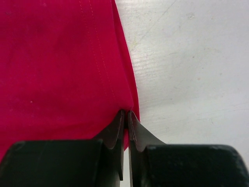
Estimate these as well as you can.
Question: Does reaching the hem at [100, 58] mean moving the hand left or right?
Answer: Left.

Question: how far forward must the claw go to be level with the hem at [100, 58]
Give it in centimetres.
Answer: 3 cm.

